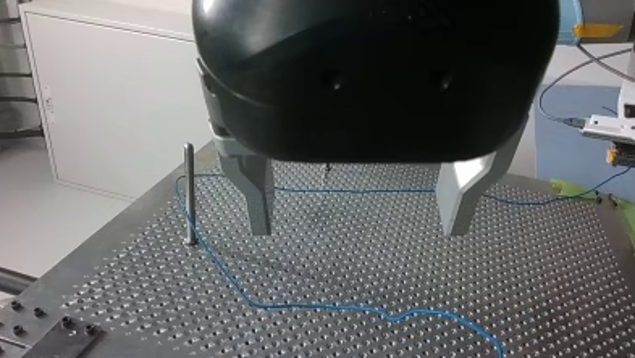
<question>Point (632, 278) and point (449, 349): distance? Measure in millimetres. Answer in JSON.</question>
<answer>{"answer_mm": 373}</answer>
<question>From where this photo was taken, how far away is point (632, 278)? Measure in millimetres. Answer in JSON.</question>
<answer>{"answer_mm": 751}</answer>
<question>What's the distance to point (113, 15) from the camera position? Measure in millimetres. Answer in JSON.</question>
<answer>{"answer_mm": 1725}</answer>
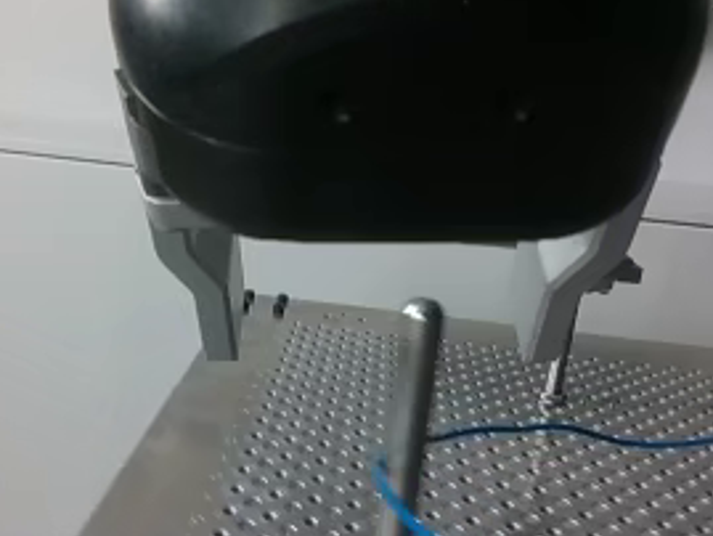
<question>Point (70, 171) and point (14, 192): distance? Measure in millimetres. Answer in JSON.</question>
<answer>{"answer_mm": 93}</answer>
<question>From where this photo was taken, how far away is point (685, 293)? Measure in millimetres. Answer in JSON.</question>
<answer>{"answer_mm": 1164}</answer>
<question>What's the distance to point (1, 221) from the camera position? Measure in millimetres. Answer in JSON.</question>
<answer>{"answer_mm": 1186}</answer>
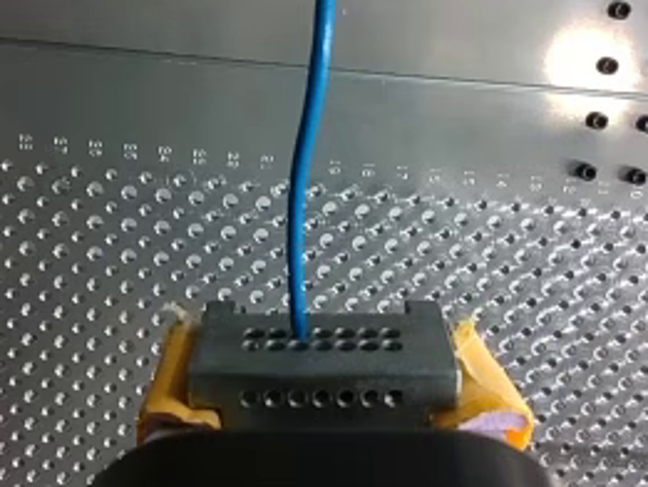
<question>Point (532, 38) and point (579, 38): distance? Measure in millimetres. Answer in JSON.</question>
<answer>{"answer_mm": 26}</answer>
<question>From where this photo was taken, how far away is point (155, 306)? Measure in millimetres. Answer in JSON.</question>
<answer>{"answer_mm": 463}</answer>
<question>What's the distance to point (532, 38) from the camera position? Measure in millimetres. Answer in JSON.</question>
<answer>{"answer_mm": 420}</answer>
